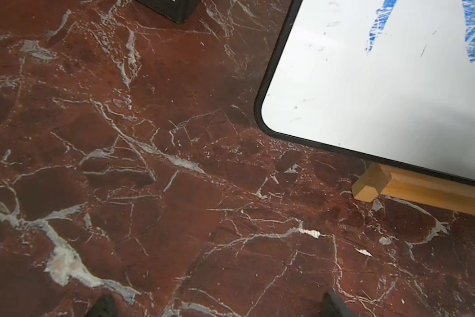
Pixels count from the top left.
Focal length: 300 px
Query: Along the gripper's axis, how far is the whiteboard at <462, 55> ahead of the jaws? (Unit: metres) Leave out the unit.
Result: 0.147
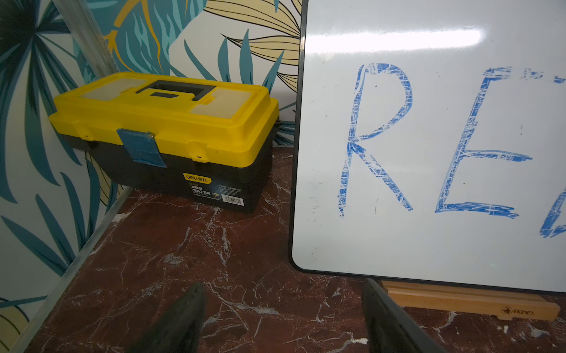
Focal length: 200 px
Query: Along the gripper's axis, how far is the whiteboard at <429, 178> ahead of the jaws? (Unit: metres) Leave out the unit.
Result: 0.135
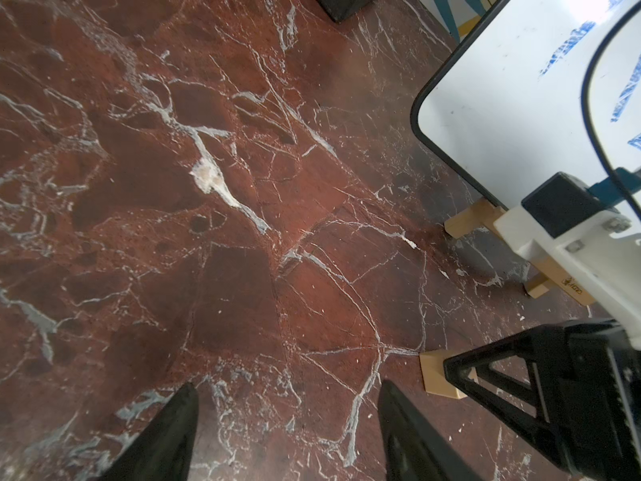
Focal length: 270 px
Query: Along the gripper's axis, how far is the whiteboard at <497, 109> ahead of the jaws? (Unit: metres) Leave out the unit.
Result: 0.170
